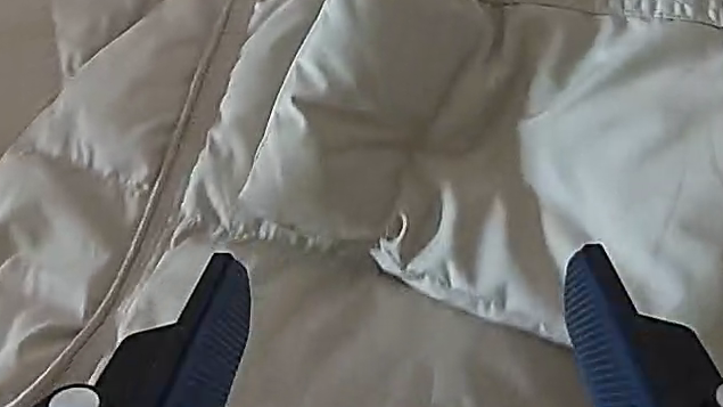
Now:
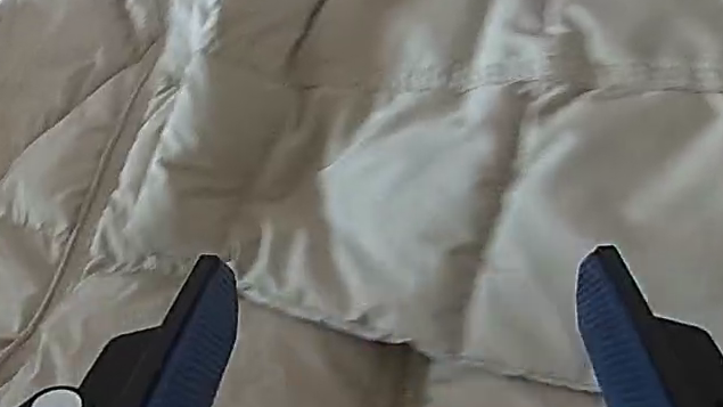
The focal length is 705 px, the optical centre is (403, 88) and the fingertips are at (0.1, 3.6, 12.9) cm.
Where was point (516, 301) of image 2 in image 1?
out of view
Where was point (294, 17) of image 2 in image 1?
out of view
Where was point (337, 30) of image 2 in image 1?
out of view
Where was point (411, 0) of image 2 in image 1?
out of view
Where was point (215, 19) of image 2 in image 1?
out of view
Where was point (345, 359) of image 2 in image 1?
[564, 383]
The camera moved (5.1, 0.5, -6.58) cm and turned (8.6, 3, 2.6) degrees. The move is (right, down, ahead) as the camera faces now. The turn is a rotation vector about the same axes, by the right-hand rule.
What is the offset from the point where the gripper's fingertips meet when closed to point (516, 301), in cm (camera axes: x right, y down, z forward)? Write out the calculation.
Match in image 1: out of view, so can't triangulate
Depth by eye ≈ 19.3 cm
Right of the camera ≈ 3.2 cm
Down from the camera ≈ 6.1 cm
Offset = (right, down, depth) − fingertips = (3.2, 6.1, 19.3) − (0.1, 3.6, 12.9) = (3.1, 2.5, 6.4) cm
Between the fingers? no
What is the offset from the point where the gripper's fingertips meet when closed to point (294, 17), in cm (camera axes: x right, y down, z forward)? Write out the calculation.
Match in image 1: out of view, so can't triangulate
Depth by eye ≈ 26.5 cm
Right of the camera = (x − centre x) × depth / focal length = (294 − 403) × 26.5 / 705 = -4.1 cm
Down from the camera = (y − centre y) × depth / focal length = (17 − 88) × 26.5 / 705 = -2.7 cm
Offset = (right, down, depth) − fingertips = (-4.1, -2.7, 26.5) − (0.1, 3.6, 12.9) = (-4.2, -6.3, 13.6) cm
Between the fingers? no
